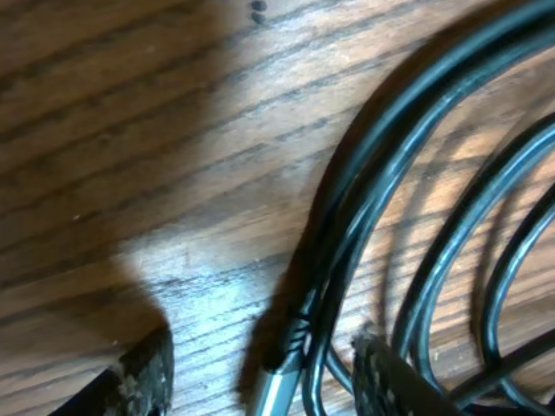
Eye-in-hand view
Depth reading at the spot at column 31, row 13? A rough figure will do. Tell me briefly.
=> 60 millimetres from the camera.
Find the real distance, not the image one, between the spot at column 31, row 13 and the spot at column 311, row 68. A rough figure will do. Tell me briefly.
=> Roughly 45 millimetres in a straight line.
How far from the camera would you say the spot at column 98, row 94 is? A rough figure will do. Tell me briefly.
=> I'd say 68 millimetres.
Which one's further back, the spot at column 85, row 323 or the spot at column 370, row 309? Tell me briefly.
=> The spot at column 370, row 309 is deeper.
